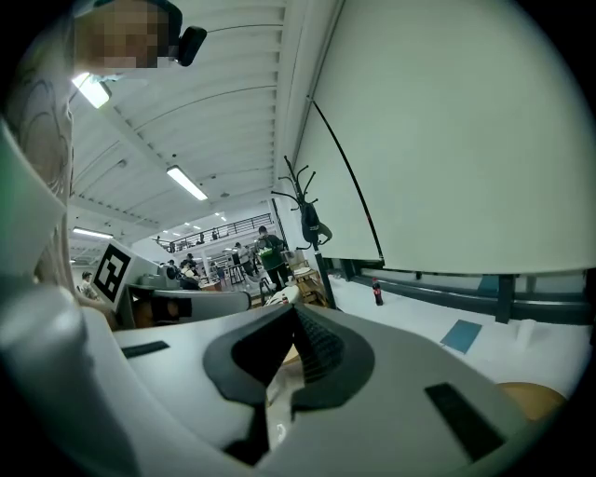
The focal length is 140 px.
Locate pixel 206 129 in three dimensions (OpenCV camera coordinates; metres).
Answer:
(-1.238, -1.476, 1.487)

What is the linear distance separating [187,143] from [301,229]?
2472 mm

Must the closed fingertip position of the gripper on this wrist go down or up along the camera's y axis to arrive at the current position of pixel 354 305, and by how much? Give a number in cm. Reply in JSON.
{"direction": "down", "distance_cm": 62.3}

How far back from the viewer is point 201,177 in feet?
7.953

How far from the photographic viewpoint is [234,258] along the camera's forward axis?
14.825ft

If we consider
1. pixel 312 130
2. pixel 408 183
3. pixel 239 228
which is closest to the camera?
pixel 408 183

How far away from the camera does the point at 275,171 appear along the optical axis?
3.006m

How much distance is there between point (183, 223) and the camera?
11.306 feet

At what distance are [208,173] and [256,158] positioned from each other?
1.014m

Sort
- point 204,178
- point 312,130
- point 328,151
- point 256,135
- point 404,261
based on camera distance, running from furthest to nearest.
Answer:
point 204,178
point 256,135
point 312,130
point 328,151
point 404,261

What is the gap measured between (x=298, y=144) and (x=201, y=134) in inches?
58.00

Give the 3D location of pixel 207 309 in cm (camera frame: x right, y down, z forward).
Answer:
(-8.9, 7.5, 12.0)

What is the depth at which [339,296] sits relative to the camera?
1.554 m

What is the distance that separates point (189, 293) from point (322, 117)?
1687mm

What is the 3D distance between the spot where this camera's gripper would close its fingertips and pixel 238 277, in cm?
508.2

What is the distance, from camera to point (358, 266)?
182.1 centimetres

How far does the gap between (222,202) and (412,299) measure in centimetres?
432.6

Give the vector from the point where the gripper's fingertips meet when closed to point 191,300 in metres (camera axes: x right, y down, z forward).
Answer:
(-0.095, 0.011, 0.006)

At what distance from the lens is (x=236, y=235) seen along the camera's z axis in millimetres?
4528

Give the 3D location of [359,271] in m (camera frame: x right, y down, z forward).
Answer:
(0.888, 0.490, 1.806)

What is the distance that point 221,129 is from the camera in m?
1.602

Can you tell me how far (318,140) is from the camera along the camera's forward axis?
1.410m

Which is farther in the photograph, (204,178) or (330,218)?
(204,178)

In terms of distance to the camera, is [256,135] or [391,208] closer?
[391,208]

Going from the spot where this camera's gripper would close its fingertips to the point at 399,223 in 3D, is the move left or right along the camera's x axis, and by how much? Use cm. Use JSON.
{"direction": "right", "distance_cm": 67.9}

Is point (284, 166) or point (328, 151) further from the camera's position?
point (284, 166)

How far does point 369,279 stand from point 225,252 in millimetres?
4381
